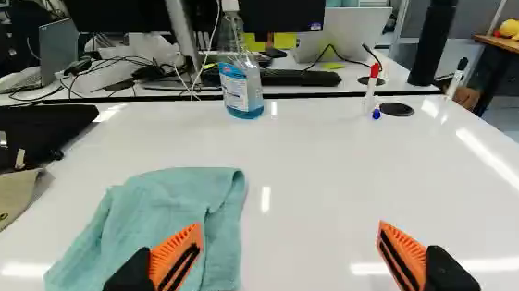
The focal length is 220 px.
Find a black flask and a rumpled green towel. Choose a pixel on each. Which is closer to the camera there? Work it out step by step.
Black flask: pixel (434, 35), depth ≈ 62.9 cm
Rumpled green towel: pixel (167, 218), depth ≈ 24.4 cm
Depths: 24.4 < 62.9
Answer: rumpled green towel
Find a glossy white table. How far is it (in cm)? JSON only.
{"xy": [352, 181], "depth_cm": 36.3}
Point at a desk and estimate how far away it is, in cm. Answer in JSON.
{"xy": [319, 91], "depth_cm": 67.8}
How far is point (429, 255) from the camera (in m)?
0.122
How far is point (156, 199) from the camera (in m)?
0.260
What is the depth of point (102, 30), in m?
0.595
